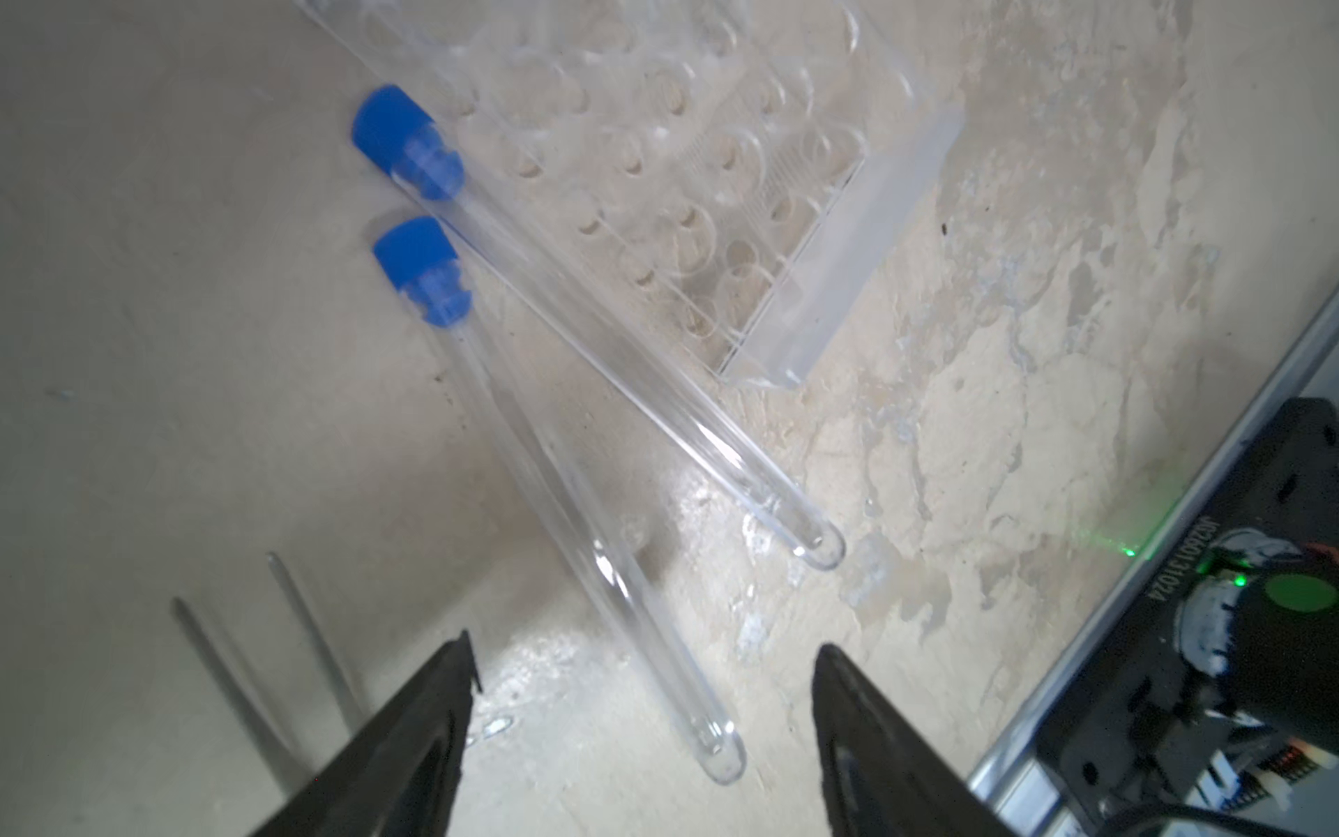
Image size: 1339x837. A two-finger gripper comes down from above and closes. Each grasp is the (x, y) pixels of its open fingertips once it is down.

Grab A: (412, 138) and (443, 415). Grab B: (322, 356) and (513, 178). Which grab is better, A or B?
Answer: B

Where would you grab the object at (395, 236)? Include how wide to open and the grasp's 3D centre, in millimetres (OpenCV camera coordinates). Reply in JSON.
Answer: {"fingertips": [[354, 317], [504, 246]], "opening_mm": 38, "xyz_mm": [-50, -27, 112]}

